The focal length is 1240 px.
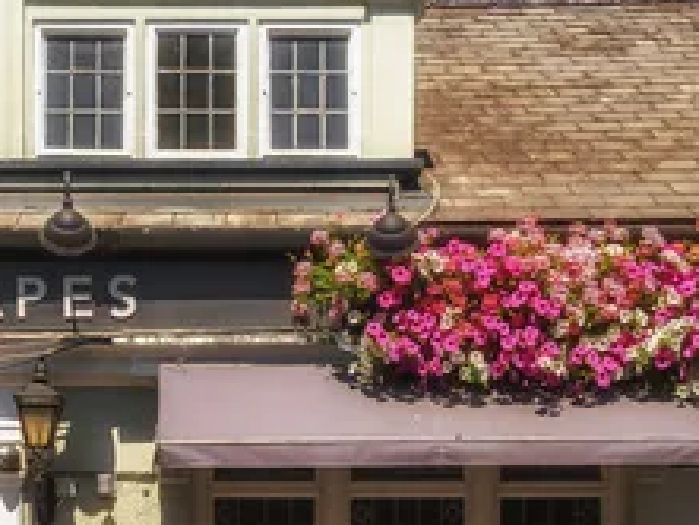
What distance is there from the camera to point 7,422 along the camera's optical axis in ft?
24.6

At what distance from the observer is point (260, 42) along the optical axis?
330 inches

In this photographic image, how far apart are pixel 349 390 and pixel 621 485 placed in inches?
77.4

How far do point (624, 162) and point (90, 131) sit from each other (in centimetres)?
372

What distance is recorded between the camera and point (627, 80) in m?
10.2

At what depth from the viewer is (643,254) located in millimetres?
7547

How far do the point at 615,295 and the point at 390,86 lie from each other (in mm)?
2181

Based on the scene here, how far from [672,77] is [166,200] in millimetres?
4478

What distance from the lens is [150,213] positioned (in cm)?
795

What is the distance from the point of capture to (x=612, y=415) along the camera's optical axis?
7278 millimetres

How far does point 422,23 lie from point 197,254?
4.55 meters

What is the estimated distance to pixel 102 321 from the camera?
7663 mm

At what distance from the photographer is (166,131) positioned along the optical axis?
835 cm

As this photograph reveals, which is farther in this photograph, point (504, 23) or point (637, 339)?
point (504, 23)

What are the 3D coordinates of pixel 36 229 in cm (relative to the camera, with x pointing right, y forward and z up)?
(-194, 753, 21)

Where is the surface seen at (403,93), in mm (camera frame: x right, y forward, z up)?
(349, 8478, 1136)

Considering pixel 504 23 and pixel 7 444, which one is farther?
pixel 504 23

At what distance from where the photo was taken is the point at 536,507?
8104 mm

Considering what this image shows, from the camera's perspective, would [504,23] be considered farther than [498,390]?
Yes

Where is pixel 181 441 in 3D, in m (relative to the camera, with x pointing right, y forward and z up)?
(-0.94, 6.87, -1.00)

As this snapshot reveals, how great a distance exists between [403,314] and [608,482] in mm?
1912
